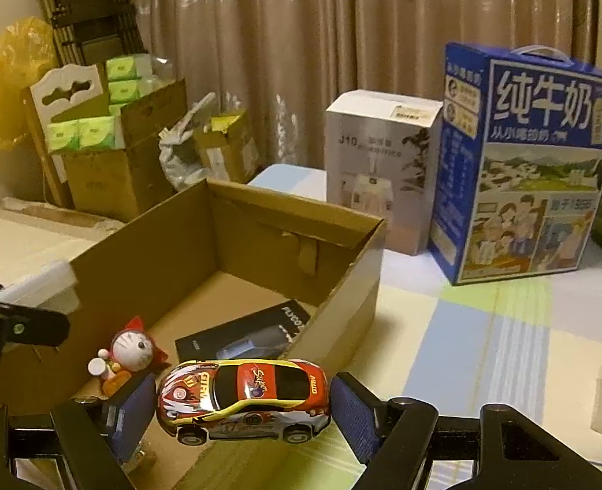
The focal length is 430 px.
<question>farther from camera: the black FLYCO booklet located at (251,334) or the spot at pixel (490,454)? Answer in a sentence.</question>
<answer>The farther one is the black FLYCO booklet located at (251,334).</answer>
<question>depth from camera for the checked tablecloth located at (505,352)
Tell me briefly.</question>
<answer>Approximately 42.1 centimetres.</answer>
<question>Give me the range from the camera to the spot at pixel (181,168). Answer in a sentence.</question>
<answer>That's 120.5 centimetres.</answer>
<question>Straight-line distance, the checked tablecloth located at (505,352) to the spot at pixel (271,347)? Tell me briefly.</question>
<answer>25.6 centimetres</answer>
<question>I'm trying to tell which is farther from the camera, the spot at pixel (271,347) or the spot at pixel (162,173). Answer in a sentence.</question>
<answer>The spot at pixel (162,173), it's more distant.</answer>
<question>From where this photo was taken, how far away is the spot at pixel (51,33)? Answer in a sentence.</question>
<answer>The depth is 125.4 centimetres.</answer>
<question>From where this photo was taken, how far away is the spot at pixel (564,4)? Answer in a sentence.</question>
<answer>The camera is 101.2 centimetres from the spot at pixel (564,4).</answer>
